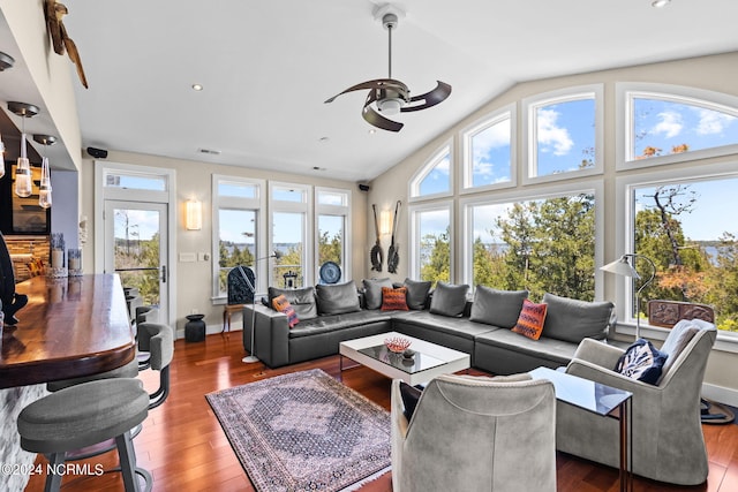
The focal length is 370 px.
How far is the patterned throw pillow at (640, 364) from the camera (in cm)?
227.8
